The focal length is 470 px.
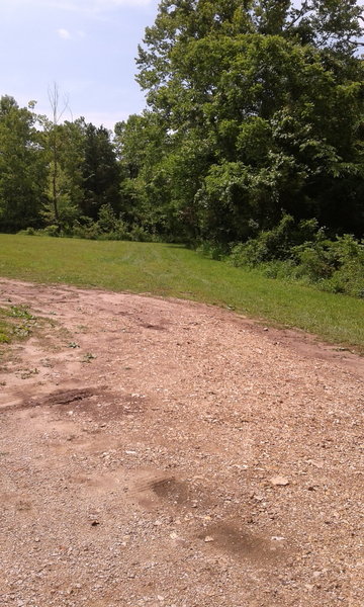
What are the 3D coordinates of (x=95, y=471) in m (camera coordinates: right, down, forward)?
(-0.76, 1.48, 4.16)

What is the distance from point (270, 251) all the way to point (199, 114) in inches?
486

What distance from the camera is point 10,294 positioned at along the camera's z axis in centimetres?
1220

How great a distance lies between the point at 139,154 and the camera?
37.3 metres

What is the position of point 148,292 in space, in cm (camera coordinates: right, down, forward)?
(-103, -32, 1438)

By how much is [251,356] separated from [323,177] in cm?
1808

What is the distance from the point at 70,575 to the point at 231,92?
25.9 m

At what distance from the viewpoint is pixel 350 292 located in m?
15.7

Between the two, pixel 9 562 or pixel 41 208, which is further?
pixel 41 208

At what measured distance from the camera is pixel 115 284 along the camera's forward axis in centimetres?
1542

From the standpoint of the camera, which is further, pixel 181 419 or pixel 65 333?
pixel 65 333

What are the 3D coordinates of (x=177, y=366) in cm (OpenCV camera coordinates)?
(-7, 97, 728)

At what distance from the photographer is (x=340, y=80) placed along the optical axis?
27.7 m

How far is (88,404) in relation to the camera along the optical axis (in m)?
5.62

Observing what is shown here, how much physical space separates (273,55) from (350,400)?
74.0ft

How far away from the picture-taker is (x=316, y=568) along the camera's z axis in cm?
313

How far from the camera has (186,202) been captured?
3166 centimetres

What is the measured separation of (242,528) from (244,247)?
817 inches

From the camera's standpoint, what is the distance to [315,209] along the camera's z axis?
23.9 meters

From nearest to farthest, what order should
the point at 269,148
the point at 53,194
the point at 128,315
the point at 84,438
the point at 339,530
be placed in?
the point at 339,530, the point at 84,438, the point at 128,315, the point at 269,148, the point at 53,194

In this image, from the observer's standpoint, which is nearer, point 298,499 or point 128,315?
point 298,499

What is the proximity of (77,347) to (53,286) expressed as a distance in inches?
272

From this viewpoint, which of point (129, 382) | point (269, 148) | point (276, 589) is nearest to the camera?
point (276, 589)
